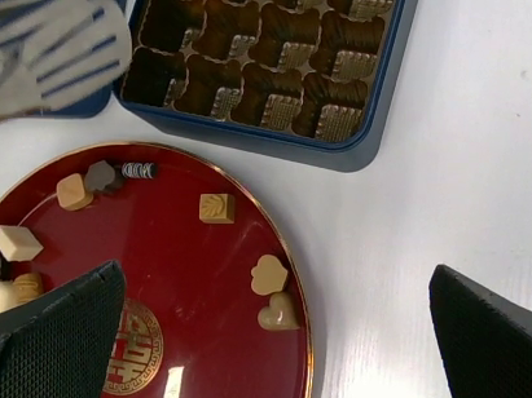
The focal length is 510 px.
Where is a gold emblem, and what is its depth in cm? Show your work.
Pixel: (133, 366)
Edge pixels: (126, 395), (149, 308)
Size in pixels = √((149 − 126)² + (395 − 308)²) = 90 px
Physical size ≈ 6.4 cm
Distance = focal length × physical size ÷ size in pixels = 510 × 6.4 ÷ 90 = 36.3 cm
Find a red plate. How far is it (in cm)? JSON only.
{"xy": [228, 375], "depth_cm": 34.9}
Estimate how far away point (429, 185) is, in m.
0.339
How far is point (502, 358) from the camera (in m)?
0.101
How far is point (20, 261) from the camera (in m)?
0.409
